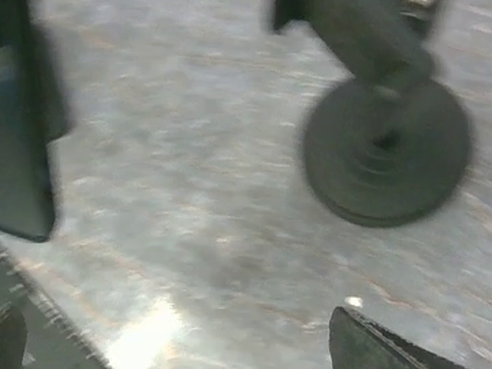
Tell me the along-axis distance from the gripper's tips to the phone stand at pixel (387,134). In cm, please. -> 19.9 cm
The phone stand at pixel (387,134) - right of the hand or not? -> yes
